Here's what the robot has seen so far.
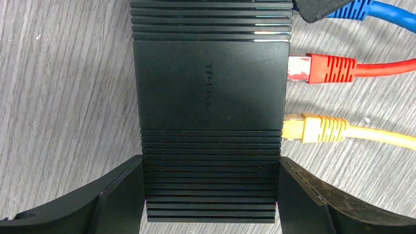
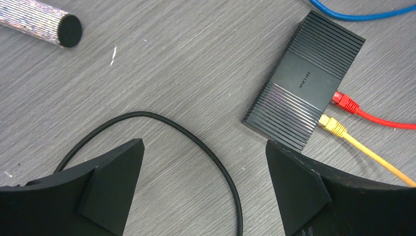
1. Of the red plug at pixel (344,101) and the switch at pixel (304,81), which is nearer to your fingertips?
the switch
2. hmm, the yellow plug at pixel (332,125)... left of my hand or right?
right
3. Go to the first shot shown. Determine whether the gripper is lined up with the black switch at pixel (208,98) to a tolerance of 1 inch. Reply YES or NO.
NO
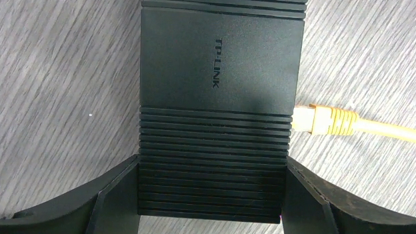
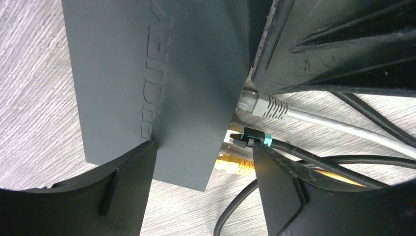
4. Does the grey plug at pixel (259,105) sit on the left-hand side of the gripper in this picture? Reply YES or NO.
NO
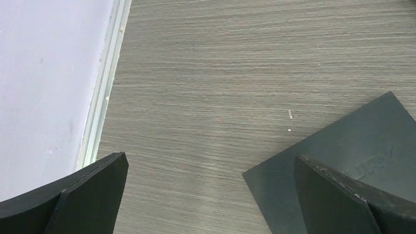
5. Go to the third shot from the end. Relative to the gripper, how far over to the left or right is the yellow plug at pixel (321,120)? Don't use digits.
right: two inches
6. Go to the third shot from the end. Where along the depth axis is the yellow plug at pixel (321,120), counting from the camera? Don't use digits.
five inches
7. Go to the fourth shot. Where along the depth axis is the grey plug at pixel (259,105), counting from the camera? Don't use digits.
five inches
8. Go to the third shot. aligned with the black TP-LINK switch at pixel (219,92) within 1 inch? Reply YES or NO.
NO
